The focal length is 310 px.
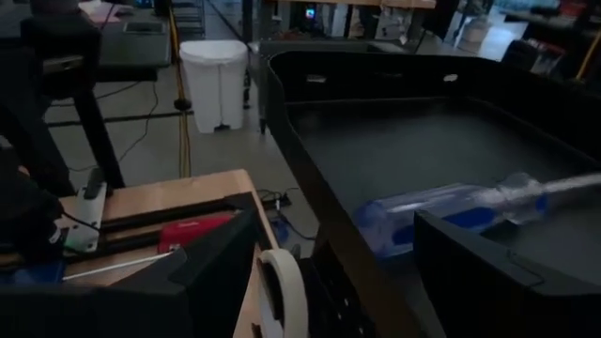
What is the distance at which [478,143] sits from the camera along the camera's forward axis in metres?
0.221

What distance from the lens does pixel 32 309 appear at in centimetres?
3.5

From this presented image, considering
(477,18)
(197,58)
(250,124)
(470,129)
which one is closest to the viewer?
(470,129)

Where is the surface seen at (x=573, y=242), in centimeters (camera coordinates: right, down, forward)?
(13.3, 3.6, 14.7)

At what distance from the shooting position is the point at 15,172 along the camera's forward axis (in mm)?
417

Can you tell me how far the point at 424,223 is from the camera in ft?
0.304

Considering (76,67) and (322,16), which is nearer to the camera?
(76,67)

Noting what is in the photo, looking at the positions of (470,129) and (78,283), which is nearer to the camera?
(470,129)

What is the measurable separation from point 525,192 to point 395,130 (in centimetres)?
9.1

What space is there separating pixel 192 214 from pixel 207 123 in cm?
177.7

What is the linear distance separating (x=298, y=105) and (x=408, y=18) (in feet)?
7.627

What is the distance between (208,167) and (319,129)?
191.2 centimetres

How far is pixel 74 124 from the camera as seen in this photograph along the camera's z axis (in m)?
2.366

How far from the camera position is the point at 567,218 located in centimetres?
16.2

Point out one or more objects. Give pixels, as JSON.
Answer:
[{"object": "blue-handled screwdriver", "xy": [441, 214]}]

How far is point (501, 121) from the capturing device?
0.840ft

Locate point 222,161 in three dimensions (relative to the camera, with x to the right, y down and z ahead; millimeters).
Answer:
(-552, -61, 2076)

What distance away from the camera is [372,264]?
100mm
